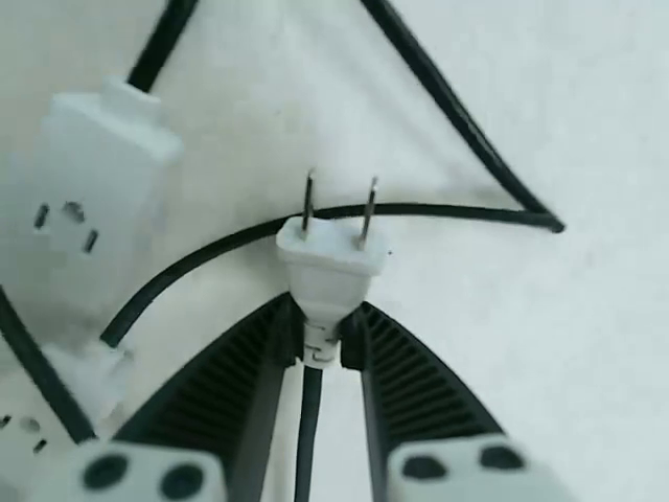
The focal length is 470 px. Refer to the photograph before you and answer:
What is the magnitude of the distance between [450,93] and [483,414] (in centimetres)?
7.5

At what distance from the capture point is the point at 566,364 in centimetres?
14.8

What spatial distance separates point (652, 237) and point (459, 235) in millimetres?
54

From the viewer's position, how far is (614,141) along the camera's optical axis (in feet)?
0.409

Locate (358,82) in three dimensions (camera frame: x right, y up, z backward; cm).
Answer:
(0.4, 4.3, -11.9)

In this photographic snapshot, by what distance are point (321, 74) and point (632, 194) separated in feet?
0.295

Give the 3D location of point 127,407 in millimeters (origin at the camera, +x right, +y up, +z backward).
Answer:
(-71, -51, -156)

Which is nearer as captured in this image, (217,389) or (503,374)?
(217,389)

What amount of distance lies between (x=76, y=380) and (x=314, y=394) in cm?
6.6

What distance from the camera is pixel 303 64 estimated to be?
118 millimetres

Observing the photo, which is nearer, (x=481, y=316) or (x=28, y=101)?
(x=28, y=101)

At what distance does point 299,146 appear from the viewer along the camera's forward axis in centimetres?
12.5

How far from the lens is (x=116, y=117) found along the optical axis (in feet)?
0.361

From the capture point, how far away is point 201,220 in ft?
0.435

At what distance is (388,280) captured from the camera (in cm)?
14.1

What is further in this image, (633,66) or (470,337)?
(470,337)

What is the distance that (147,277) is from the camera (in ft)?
0.457

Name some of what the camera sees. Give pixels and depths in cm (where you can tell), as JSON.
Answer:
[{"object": "cable", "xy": [450, 213]}, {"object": "plug", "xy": [329, 256], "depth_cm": 11.4}]
